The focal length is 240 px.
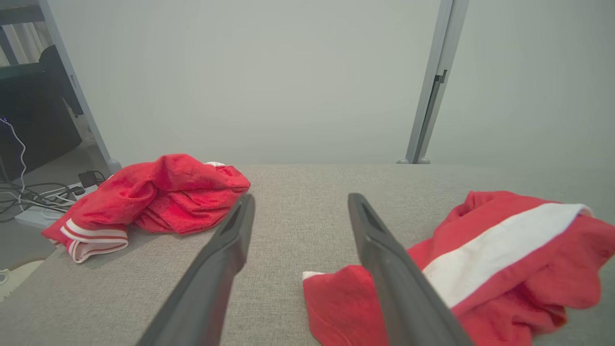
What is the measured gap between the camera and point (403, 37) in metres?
0.594

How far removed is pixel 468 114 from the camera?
27.45 inches

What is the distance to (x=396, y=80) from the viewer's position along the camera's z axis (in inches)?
25.39

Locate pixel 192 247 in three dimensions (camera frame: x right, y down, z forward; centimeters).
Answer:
(-13.2, 7.3, 26.8)

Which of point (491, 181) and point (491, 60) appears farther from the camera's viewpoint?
point (491, 60)

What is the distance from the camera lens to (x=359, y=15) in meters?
0.570

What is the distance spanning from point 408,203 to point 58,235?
0.434 metres

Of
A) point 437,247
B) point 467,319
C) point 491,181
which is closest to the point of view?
point 467,319

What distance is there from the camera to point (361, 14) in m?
0.569

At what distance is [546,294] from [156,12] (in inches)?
32.98

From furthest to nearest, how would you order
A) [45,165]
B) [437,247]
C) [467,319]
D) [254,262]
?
1. [45,165]
2. [254,262]
3. [437,247]
4. [467,319]

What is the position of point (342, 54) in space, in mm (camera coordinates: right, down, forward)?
(89, -337, 614)

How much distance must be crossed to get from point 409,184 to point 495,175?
0.184 m

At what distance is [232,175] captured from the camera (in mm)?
330

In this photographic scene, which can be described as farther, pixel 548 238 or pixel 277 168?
pixel 277 168

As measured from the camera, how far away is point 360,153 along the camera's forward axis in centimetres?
75.7

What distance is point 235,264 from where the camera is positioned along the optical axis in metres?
0.079

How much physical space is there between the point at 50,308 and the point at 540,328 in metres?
0.422

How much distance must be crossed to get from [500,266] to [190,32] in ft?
2.461

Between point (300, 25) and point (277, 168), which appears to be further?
point (300, 25)

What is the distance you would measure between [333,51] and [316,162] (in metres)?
0.319

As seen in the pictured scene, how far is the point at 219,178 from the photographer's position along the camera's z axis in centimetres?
28.6

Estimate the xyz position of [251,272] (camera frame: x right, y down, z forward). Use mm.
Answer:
(-58, 91, 239)
